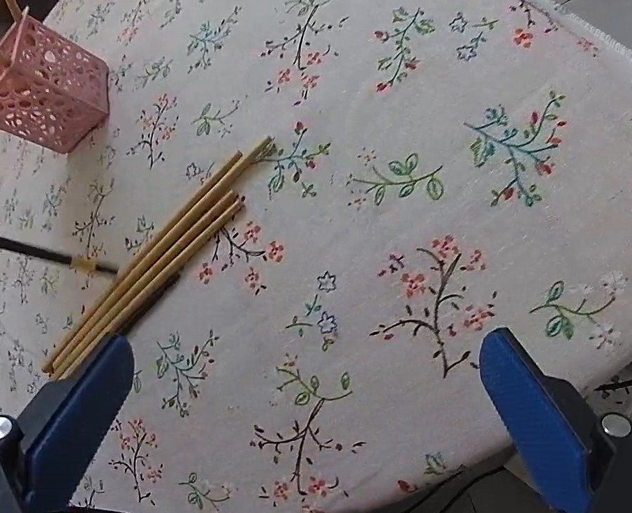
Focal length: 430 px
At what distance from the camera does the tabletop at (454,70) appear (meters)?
0.183 meters
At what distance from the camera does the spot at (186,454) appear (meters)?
0.214 meters
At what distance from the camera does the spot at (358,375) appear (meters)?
0.181 meters
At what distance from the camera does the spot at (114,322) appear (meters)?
0.252 meters
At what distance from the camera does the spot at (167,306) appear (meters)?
0.239 meters
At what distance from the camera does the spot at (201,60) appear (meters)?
0.267 meters
